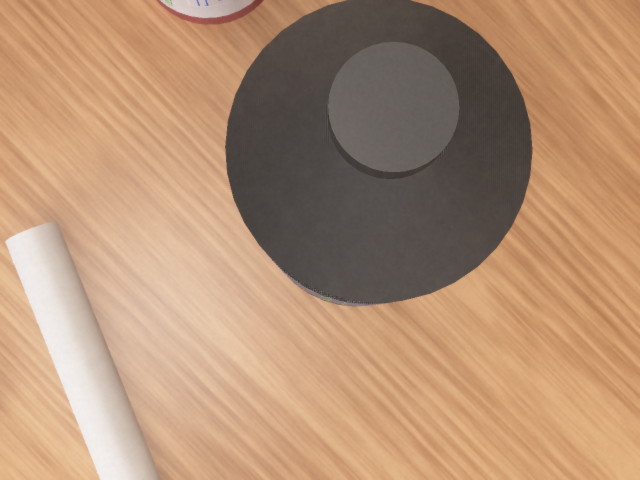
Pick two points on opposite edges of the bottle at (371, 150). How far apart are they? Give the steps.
Actual size ≈ 8.7 cm
Endpoints: (230, 186), (526, 112)
Size in pixels = √((526 - 230)² + (186 - 112)²) = 305 px
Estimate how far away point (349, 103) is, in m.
0.31
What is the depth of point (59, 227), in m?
0.61
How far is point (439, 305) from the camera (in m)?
0.62
